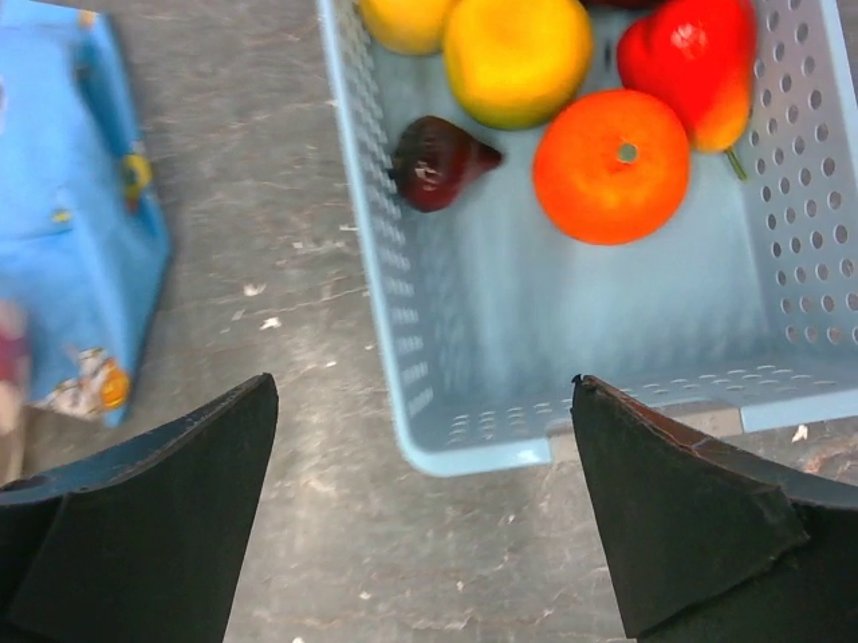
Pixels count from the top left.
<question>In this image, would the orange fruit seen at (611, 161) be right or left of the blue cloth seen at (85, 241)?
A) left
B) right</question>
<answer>B</answer>
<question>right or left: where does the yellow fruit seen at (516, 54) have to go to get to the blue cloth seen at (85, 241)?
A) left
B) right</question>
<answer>A</answer>
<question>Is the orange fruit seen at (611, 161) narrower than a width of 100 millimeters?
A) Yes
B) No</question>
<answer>A</answer>
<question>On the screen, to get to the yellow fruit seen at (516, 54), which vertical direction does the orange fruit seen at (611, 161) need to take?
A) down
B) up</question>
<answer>B</answer>
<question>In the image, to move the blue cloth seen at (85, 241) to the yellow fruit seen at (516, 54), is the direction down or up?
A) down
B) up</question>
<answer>B</answer>
